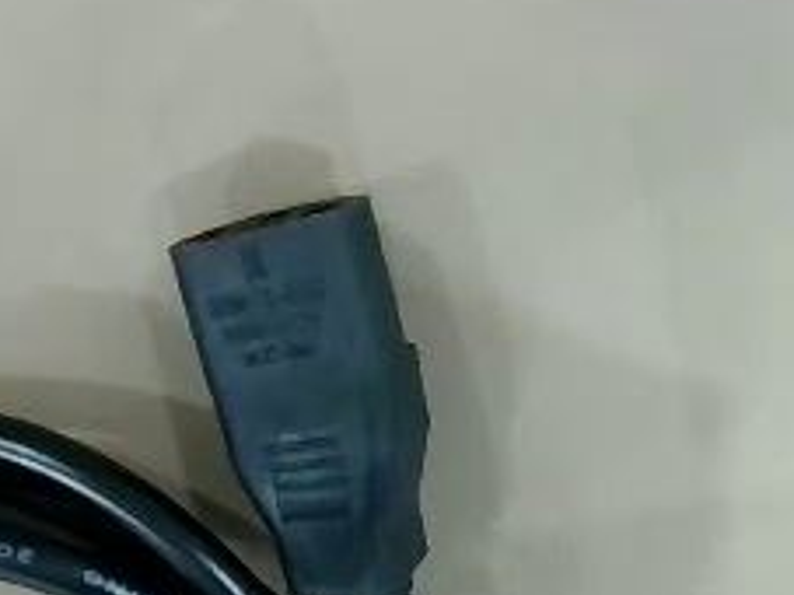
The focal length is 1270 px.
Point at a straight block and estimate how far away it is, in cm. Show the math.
Pixel: (299, 411)
Edge pixels: (224, 441), (421, 380)
Span in the image = √((421 - 224)² + (441 - 380)²) = 206 px
Physical span ≈ 2.3 cm
Distance from the camera = focal length · physical span / span in the image = 1270 · 2.3 / 206 = 14.2 cm
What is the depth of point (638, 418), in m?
0.161
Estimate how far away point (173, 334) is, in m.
0.152
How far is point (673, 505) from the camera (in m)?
0.167
